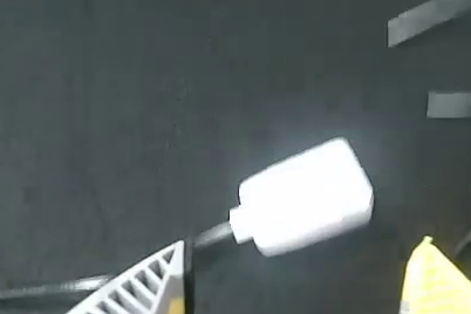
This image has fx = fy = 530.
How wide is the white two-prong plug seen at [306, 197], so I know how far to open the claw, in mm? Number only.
35
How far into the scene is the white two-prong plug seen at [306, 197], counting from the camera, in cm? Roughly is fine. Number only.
21
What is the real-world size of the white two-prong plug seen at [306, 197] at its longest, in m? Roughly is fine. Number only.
0.06
